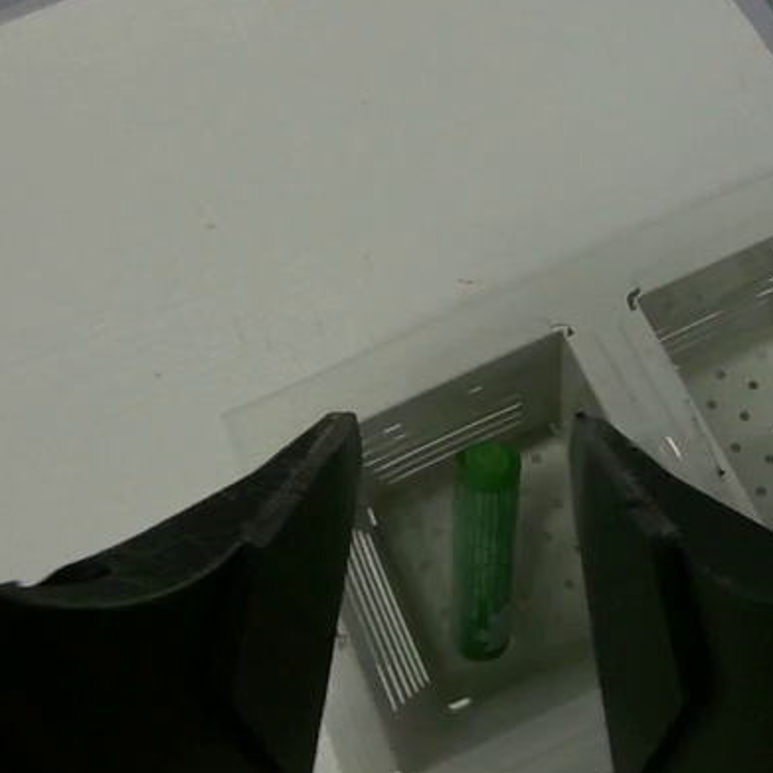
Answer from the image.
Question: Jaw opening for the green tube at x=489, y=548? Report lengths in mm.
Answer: Approx. 19 mm.

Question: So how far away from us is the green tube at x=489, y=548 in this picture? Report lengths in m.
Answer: Approx. 0.243 m.

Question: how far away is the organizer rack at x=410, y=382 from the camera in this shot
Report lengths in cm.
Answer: Approx. 18.6 cm.

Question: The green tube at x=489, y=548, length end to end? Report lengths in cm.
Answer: Approx. 7.2 cm.

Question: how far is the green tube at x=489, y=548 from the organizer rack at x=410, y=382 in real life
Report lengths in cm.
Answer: Approx. 8.3 cm.

